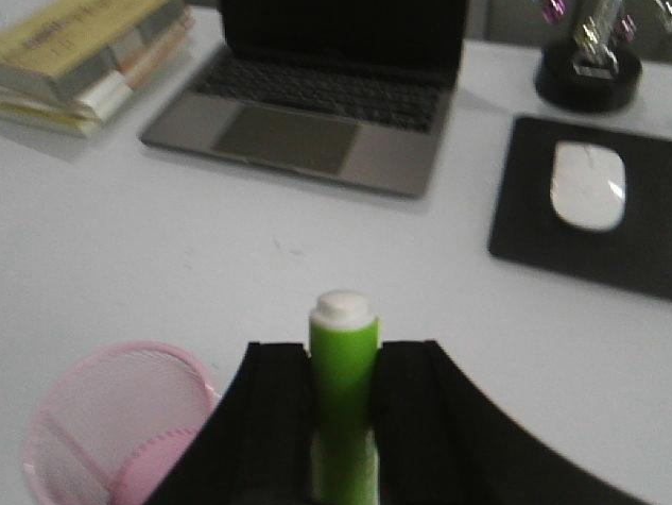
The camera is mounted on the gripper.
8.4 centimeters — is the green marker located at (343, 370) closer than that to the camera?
No.
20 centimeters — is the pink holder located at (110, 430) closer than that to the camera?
No.
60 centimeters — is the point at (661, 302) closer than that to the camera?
Yes.
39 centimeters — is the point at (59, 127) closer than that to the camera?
No.
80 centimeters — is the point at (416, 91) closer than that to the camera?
Yes.
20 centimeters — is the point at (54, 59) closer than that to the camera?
No.
